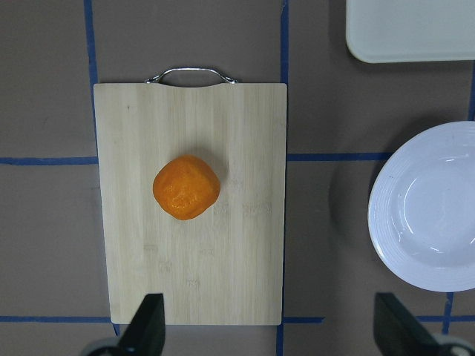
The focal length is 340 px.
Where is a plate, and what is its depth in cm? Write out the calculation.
Location: (421, 209)
Endpoints: (421, 133), (421, 288)
Apparent size = 288 − 133 = 155 px
Actual size ≈ 20.1 cm
Depth = focal length × actual size ÷ apparent size = 340 × 20.1 ÷ 155 = 44.1 cm
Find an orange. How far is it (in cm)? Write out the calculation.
Location: (187, 187)
Endpoints: (162, 207), (209, 167)
Apparent size = √((209 − 162)² + (207 − 167)²) = 62 px
Actual size ≈ 7.3 cm
Depth = focal length × actual size ÷ apparent size = 340 × 7.3 ÷ 62 = 40.0 cm
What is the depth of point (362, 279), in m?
0.483
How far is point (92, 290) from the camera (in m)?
0.497
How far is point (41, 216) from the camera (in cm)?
47.7
